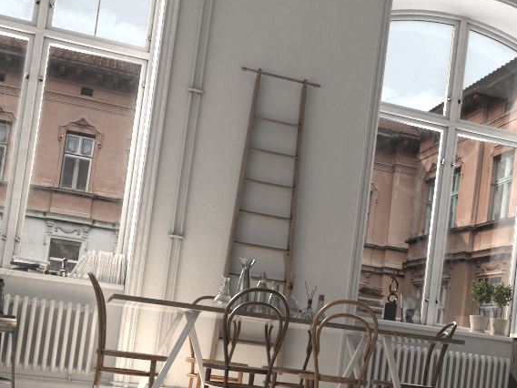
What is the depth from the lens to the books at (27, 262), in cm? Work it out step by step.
Opposite edges: (11, 261), (47, 263)
Physical size parallel to the image plane: about 28.0 cm
Size in pixels = sqrt((47 - 11)^2 + (263 - 261)^2) = 36 px
Focal length: about 810 px
Distance from the camera = focal length * physical size / size in pixels = 810 * 28.0 / 36 = 630.0 cm
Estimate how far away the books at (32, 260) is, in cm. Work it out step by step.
Opposite edges: (11, 259), (49, 261)
Physical size parallel to the image plane: about 29.2 cm
Size in pixels = sqrt((49 - 11)^2 + (261 - 259)^2) = 38 px
Distance from the camera = focal length * physical size / size in pixels = 810 * 29.2 / 38 = 622.4 cm
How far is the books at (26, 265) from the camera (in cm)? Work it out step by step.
Opposite edges: (10, 265), (47, 267)
Physical size parallel to the image plane: about 28.1 cm
Size in pixels = sqrt((47 - 10)^2 + (267 - 265)^2) = 37 px
Distance from the camera = focal length * physical size / size in pixels = 810 * 28.1 / 37 = 615.2 cm
